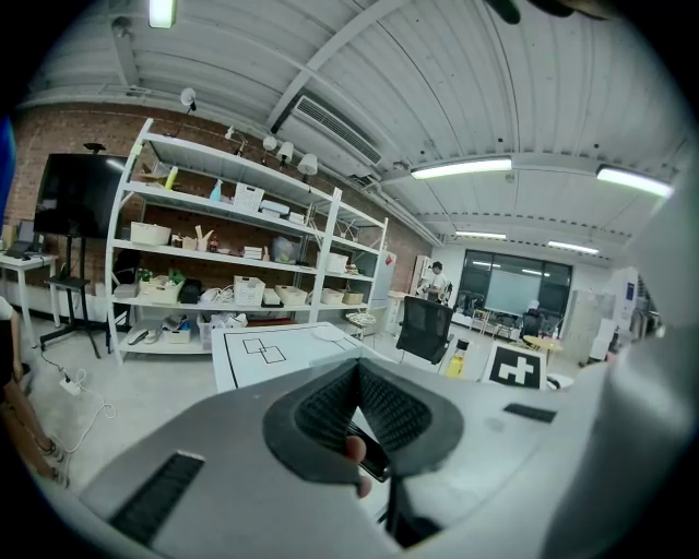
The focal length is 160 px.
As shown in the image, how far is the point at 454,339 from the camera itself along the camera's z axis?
135.62 inches

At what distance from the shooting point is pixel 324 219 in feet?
8.15

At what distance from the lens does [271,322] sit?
6.630 feet

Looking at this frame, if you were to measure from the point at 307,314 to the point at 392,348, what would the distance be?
1.50 m

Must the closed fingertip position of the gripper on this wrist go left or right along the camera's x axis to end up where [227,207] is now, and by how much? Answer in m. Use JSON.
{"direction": "left", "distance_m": 1.055}

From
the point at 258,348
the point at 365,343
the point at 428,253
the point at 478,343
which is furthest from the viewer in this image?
the point at 428,253

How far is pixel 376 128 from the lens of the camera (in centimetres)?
143.7

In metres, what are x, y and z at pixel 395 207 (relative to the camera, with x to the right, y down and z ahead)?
(0.892, -1.485, 3.232)

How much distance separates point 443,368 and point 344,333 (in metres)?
2.14

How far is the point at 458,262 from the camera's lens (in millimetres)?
4882

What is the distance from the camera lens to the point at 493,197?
7.460 ft

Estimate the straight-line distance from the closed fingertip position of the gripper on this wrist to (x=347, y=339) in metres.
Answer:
0.73

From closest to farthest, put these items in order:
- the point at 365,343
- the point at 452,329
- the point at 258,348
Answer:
the point at 258,348 < the point at 365,343 < the point at 452,329

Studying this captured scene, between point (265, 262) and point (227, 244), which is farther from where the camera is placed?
point (227, 244)

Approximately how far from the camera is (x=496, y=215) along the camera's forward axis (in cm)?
280.7

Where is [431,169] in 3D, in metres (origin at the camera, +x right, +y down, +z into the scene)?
(0.963, -1.339, 1.695)

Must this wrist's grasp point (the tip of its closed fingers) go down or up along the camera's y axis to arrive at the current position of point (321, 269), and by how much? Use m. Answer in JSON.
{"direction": "up", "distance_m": 0.169}

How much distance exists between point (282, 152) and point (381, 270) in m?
2.14

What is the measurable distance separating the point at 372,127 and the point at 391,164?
81.7 cm

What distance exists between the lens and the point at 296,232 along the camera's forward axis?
1.97 metres

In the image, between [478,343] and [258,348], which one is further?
[478,343]

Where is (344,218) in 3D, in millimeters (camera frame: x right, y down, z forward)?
(-132, -959, 2536)

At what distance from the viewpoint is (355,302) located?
2.41m

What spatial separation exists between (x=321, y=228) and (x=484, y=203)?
314.4 cm

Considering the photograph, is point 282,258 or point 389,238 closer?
point 282,258

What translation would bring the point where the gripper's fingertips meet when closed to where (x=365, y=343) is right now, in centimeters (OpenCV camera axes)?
(19.6, 100.4, 250.7)

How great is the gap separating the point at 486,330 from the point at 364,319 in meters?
4.30
